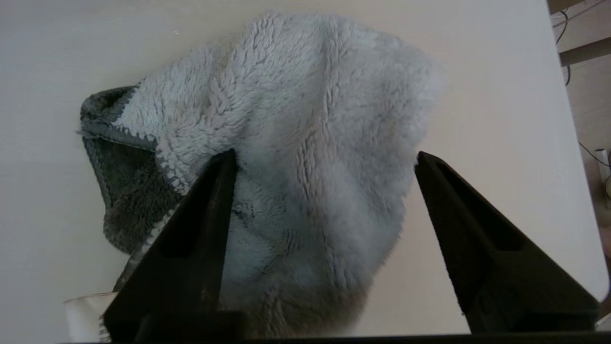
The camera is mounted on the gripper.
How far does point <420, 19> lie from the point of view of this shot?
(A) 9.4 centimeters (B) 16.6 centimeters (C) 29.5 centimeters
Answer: (B) 16.6 centimeters
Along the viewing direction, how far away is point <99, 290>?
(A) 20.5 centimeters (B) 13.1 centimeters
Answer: (B) 13.1 centimeters
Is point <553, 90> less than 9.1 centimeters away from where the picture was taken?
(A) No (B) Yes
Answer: (A) No
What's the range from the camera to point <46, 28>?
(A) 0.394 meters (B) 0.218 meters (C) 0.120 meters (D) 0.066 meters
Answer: (C) 0.120 meters
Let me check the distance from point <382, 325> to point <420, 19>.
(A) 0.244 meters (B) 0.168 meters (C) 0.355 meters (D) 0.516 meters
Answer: (B) 0.168 meters
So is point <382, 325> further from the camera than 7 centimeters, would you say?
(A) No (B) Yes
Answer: (B) Yes
